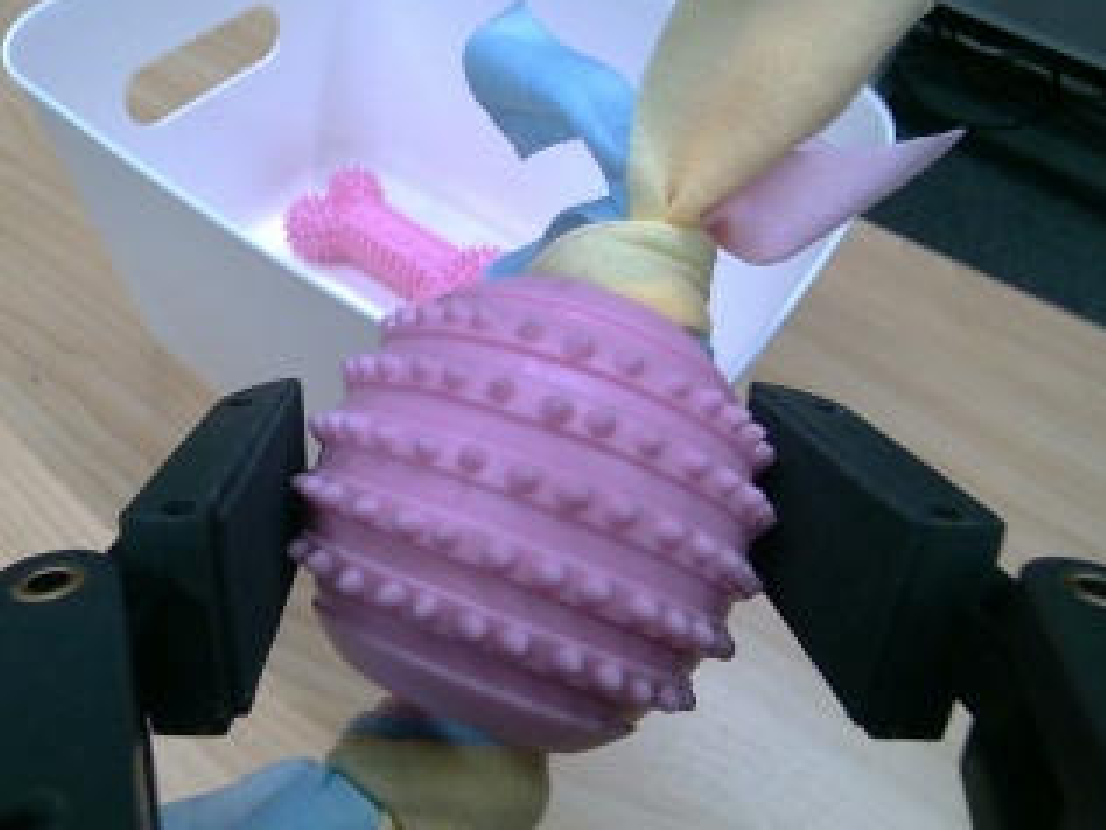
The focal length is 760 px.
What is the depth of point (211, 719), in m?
0.075
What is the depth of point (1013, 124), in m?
1.558
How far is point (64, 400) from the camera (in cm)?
34.4
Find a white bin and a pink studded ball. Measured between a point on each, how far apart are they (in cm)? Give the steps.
White bin: at (355, 99), depth ≈ 38.7 cm
Pink studded ball: at (540, 509), depth ≈ 7.3 cm
Offset across the image ≈ 17.8 cm
Depth offset = 38.7 - 7.3 = 31.4 cm
Total distance = √(offset across the image² + depth offset²) = √(17.8² + 31.4²) = 36.1 cm
